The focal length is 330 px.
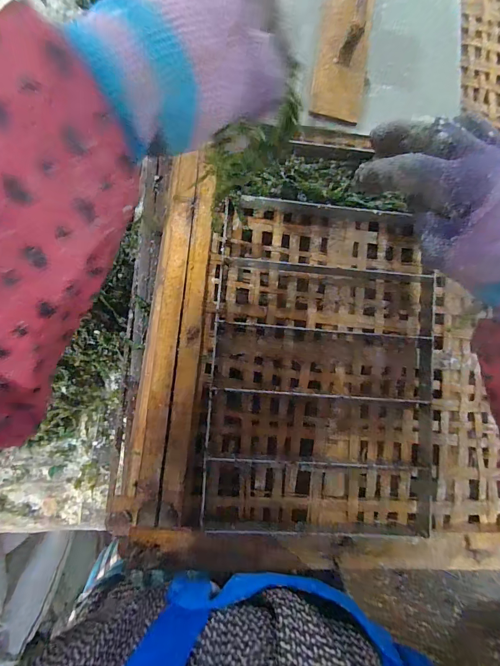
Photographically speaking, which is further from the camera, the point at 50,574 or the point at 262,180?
the point at 50,574

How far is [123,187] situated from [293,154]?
0.722ft

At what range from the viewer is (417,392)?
1.048 ft

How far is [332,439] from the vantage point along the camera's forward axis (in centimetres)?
31.1

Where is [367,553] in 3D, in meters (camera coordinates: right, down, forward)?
(0.106, 0.199, 0.300)

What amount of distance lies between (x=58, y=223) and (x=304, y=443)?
260mm

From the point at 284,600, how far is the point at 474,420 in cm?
24.2

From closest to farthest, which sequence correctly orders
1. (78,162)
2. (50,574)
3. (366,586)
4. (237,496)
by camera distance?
(78,162)
(237,496)
(50,574)
(366,586)

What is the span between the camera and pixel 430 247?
212 mm

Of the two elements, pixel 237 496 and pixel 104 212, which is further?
pixel 237 496

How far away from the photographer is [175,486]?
0.28 m

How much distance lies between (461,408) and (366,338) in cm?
11.6

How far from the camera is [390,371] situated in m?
0.32

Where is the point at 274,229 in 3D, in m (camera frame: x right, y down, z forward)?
(0.024, -0.102, 0.326)

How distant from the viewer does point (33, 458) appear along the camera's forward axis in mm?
405

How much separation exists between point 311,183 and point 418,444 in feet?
0.88

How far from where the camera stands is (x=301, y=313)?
318 mm

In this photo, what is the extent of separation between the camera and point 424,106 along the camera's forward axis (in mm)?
337

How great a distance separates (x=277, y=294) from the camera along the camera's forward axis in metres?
0.32

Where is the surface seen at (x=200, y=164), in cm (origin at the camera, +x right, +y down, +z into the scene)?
(-4.6, -15.6, 30.9)

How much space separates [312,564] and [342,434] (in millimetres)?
113

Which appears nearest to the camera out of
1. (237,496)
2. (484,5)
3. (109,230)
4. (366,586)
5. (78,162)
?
(78,162)
